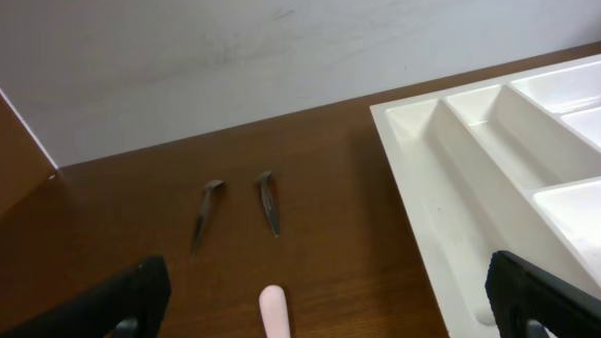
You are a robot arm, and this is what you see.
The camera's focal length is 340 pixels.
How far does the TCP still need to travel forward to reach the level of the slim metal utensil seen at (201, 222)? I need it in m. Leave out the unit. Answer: 0.26
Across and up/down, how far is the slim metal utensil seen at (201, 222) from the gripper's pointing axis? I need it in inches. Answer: 6 left and 7 down
